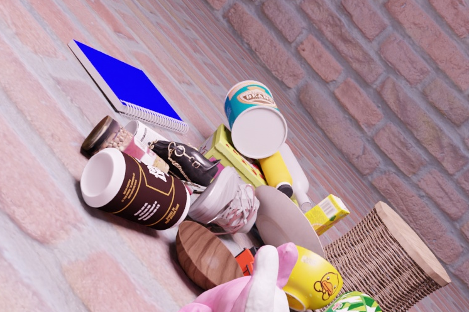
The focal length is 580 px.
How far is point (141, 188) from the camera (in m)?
0.661
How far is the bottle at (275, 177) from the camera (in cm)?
104.9
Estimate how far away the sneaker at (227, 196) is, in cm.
88.7
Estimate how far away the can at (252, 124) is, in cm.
107.6
